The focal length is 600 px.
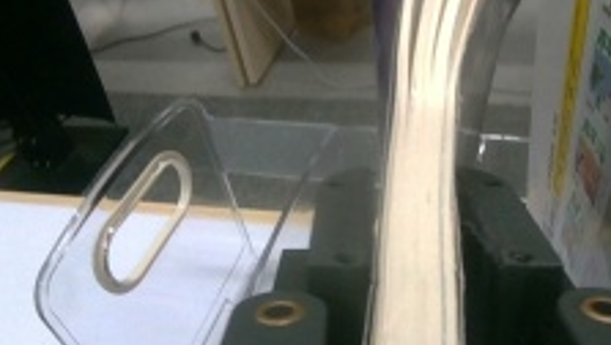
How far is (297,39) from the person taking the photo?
2.024 metres

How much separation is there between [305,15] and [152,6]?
762 millimetres

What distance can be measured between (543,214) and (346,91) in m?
1.510

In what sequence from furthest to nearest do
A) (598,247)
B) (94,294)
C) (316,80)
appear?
(316,80) → (94,294) → (598,247)

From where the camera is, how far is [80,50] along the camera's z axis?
146.3 cm

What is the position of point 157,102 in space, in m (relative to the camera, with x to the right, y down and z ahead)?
(-0.450, -0.215, 1.884)

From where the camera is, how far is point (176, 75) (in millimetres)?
1992

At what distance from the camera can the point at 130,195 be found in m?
0.290

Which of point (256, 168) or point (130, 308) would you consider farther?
point (256, 168)

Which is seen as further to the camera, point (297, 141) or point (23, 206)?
point (23, 206)

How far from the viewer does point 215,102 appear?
71.97 inches

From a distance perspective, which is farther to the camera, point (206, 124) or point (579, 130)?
point (206, 124)

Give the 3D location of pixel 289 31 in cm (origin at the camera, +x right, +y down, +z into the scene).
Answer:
(-4.9, -47.0, 200.3)

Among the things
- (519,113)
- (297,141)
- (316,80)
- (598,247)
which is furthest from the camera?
(316,80)

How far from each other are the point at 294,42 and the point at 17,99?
0.868m

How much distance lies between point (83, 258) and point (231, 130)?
0.110 meters

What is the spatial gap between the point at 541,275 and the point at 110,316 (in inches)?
9.80

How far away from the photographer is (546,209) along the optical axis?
263mm

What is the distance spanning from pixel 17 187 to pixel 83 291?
1.470 m

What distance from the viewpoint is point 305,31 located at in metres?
2.038

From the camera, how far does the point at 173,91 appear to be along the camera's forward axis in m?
1.915

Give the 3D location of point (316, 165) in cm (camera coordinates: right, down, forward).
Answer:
(0.6, -0.3, 29.7)

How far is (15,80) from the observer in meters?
1.516
